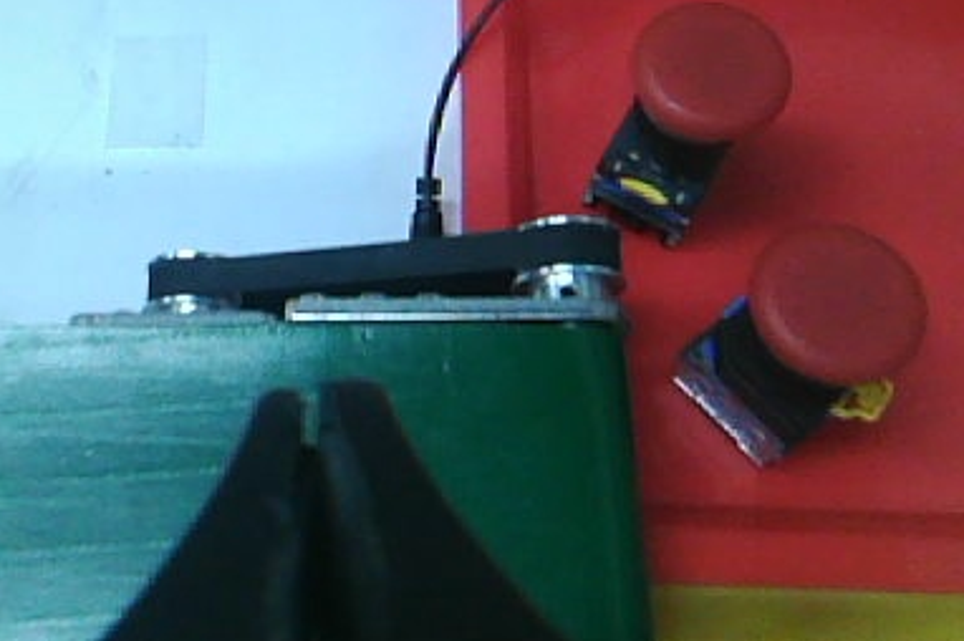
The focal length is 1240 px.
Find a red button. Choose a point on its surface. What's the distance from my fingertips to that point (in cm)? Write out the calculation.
Where the fingertips would meet: pixel (343, 485), depth ≈ 11.7 cm
Red button: pixel (710, 61), depth ≈ 30.4 cm
Ahead = object depth − fingertip depth = 30.4 − 11.7 = 18.7 cm
Right of the fingertips ≈ 9.4 cm
Down from the fingertips ≈ -5.2 cm
Distance = √(ahead² + right² + down²) = √(18.7² + 9.4² + (-5.2)²) = 21.6 cm
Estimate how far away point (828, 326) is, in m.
0.27
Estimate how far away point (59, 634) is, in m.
0.26
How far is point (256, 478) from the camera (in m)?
0.09
